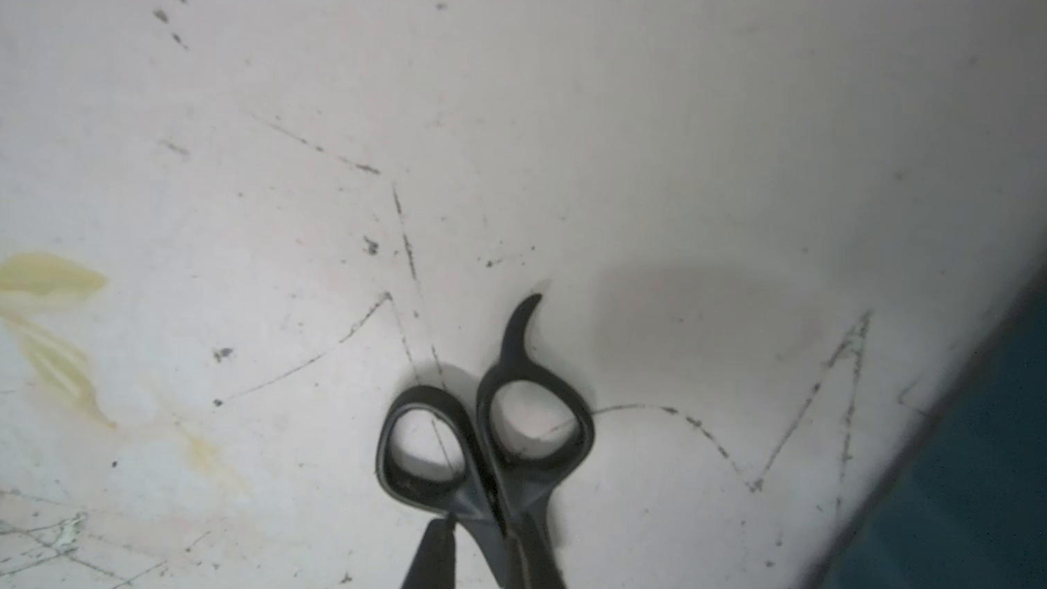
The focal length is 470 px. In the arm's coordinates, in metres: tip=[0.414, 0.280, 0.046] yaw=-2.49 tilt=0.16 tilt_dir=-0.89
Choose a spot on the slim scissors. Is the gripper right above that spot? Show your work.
Slim scissors: pixel (502, 488)
Spot straight below the gripper: (478, 467)
Error right in the image ~ 0.006 m
Error up in the image ~ -0.006 m
Image right, in the arm's axes = (cos(yaw), sin(yaw)) = (cos(-2.49), sin(-2.49)) = (-0.795, -0.606)
Image up, in the arm's axes = (-sin(yaw), cos(yaw)) = (0.606, -0.795)
Move = error right * image right + error up * image up = 0.006 * (-0.795, -0.606) + (-0.006) * (0.606, -0.795) = (-0.008, 0.001) m
Goal = tip + move = (0.414, 0.280) + (-0.008, 0.001) = (0.406, 0.281) m
Length of the move = sqrt((-0.008)**2 + 0.001**2) = 0.008 m
Lined up (within 0.02 m)? 0.008 < 0.02, so yes
